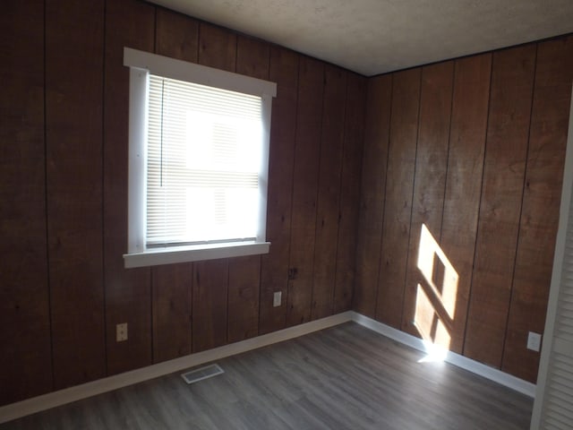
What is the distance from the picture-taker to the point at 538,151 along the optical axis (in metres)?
2.48

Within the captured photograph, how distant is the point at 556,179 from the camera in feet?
7.87

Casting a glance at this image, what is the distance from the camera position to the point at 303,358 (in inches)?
114

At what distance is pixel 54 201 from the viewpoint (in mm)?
2055

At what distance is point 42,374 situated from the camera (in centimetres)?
209

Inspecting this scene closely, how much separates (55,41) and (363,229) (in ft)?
9.48

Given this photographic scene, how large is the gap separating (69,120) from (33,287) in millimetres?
972

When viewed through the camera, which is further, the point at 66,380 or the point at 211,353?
the point at 211,353

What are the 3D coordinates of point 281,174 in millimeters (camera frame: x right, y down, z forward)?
(-42, -345, 3029)

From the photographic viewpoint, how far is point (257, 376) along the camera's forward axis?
2590 mm

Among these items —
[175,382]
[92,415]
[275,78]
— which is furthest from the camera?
[275,78]

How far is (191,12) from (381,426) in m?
2.86

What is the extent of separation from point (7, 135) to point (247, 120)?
1.50 m

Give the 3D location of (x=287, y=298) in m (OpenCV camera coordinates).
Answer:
(0.01, 0.75, 3.21)

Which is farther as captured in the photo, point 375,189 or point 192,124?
point 375,189

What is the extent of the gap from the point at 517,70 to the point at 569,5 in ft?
2.02

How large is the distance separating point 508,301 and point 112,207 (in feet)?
9.33

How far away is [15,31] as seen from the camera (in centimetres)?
187

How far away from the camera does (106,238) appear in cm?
224

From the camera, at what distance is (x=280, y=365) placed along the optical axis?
277 centimetres

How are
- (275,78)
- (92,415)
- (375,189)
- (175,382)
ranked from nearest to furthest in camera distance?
(92,415) < (175,382) < (275,78) < (375,189)

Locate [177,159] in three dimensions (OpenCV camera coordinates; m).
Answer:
(-0.74, -0.38, 2.44)
